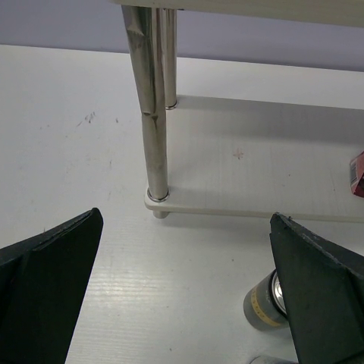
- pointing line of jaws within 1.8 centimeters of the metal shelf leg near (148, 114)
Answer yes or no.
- no
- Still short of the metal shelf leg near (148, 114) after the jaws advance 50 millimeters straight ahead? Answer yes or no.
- yes
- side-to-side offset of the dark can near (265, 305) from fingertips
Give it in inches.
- right by 3.0 inches
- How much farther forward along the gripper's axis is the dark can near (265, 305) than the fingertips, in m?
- 0.014 meters
